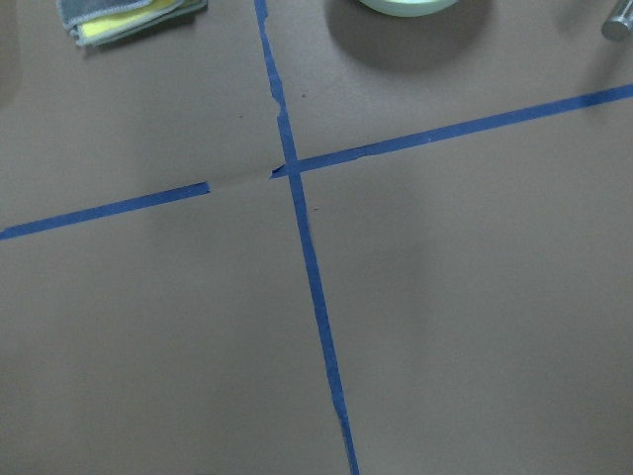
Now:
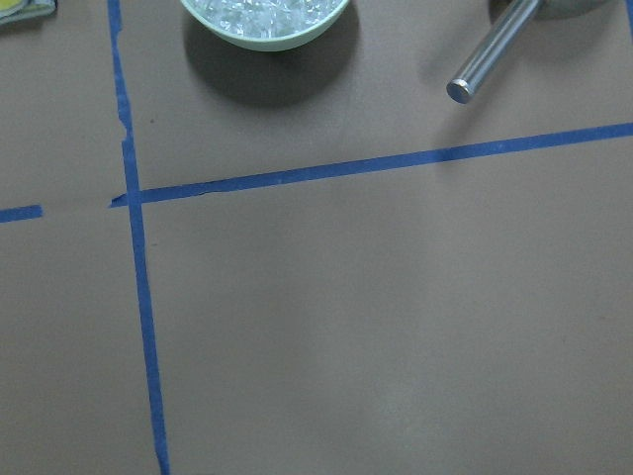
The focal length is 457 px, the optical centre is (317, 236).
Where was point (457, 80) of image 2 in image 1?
[614, 17]
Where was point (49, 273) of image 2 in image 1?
[221, 243]
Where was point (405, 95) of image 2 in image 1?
[543, 46]
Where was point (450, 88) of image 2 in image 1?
[606, 26]
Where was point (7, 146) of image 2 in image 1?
[173, 132]
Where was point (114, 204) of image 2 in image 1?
[275, 175]
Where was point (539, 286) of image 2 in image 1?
out of view
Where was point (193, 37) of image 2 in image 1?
[334, 13]
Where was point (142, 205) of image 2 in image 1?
[301, 174]
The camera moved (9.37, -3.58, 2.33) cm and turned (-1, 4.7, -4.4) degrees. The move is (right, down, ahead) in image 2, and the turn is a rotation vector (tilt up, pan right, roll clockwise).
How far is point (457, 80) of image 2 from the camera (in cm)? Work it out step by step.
Same point in image 1: (614, 17)
Lens distortion: small
With the camera's turn undone = (614, 17) rotated by (1, -4.7, 4.4) degrees = (581, 39)
Shift in x = 581 − 457 = 124 px
Pixels from centre = 581 − 317 = 264 px
Depth = (focal length × move right − pixels from centre × move ahead) / shift = (457 × 9.37 − 264 × 2.33) / 124 = (4282.09 − 615.12) / 124 = 3666.97 / 124 = 29.6 cm
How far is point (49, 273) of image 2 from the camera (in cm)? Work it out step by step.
Same point in image 1: (221, 243)
Lens distortion: small
With the camera's turn undone = (221, 243) rotated by (1, -4.7, 4.4) degrees = (181, 226)
Shift in x = 181 − 49 = 132 px
Pixels from centre = 181 − 317 = -136 px
Depth = (focal length × move right − pixels from centre × move ahead) / shift = (457 × 9.37 − (-136) × 2.33) / 132 = (4282.09 − (-316.88)) / 132 = 4598.97 / 132 = 34.8 cm
